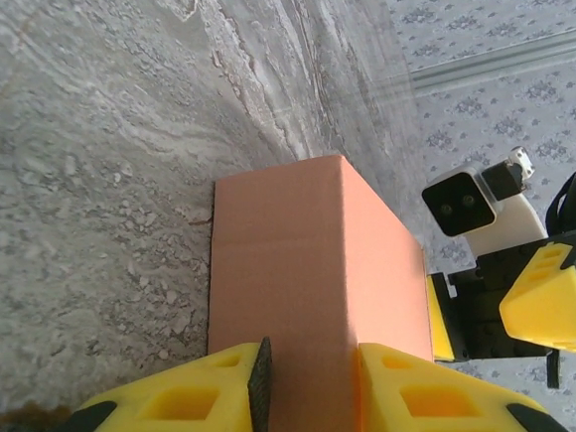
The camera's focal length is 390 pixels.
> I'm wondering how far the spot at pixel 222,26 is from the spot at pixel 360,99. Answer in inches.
7.7 inches
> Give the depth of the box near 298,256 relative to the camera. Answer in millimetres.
98 millimetres
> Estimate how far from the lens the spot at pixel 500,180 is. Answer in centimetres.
24.8 centimetres
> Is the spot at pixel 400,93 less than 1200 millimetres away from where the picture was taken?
yes
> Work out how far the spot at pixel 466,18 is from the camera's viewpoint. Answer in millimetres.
633 millimetres
